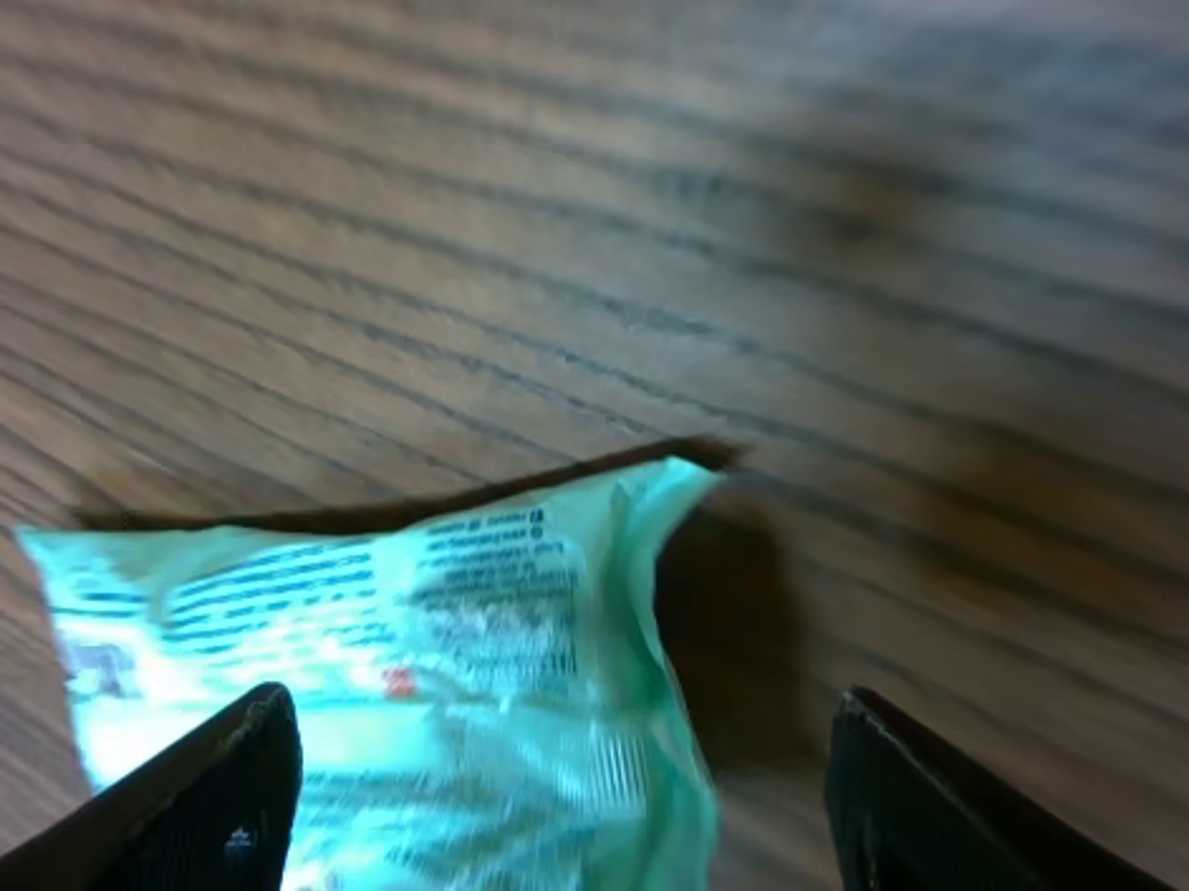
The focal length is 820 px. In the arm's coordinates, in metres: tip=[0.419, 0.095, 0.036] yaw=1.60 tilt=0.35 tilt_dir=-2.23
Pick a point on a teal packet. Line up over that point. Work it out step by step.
Teal packet: at (455, 639)
Where the gripper would land: (607, 636)
Gap right in the picture ≈ -0.023 m
Gap up in the picture ≈ -0.003 m
Picture right, in the arm's axes = (cos(yaw), sin(yaw)) = (cos(1.60), sin(1.60)) = (-0.029, 1.000)
Picture up, in the arm's axes = (-sin(yaw), cos(yaw)) = (-1.000, -0.029)
Move = gap right × picture right + gap up × picture up = -0.023 × (-0.029, 1.000) + (-0.003) × (-1.000, -0.029) = (0.004, -0.023) m
Target = tip + move = (0.419, 0.095) + (0.004, -0.023) = (0.423, 0.072) m
Distance to move = √(0.004² + (-0.023)²) = 0.023 m
Lined up before moving (within 0.02 m)? 0.023 ≥ 0.02, so no
